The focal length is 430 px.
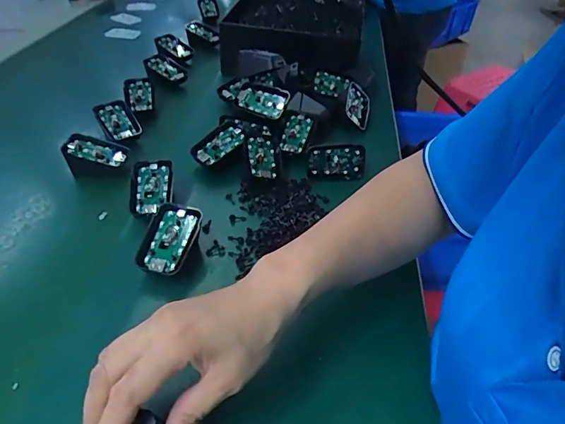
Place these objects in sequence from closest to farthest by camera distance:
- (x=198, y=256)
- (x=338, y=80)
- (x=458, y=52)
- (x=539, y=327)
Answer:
(x=539, y=327)
(x=198, y=256)
(x=338, y=80)
(x=458, y=52)

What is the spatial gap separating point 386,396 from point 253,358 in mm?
124

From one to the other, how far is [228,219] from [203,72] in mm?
402

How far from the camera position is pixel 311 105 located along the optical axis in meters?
0.583

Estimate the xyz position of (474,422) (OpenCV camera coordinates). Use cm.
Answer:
(9.7, 10.7, 21.9)

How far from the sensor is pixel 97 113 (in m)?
0.575

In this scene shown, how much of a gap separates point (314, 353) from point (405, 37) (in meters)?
0.929

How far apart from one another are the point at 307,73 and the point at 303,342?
458mm

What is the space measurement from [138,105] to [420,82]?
0.962 meters

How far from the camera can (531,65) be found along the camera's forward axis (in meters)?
0.269

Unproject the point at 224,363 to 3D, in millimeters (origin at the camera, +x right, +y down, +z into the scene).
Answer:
(-34, 88, 253)

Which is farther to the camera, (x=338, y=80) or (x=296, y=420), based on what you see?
(x=338, y=80)

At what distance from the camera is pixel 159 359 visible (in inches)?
9.30

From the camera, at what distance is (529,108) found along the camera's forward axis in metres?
0.257

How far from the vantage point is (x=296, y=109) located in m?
0.578

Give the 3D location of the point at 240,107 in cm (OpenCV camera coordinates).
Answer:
(-5.4, -13.5, 56.0)

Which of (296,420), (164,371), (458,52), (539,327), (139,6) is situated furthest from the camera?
(458,52)

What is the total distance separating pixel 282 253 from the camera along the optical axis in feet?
1.027

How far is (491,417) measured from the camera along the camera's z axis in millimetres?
202

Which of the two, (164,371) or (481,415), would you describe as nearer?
(481,415)

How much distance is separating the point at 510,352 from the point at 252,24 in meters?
0.650

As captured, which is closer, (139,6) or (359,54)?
(359,54)

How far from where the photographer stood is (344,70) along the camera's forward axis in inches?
26.59
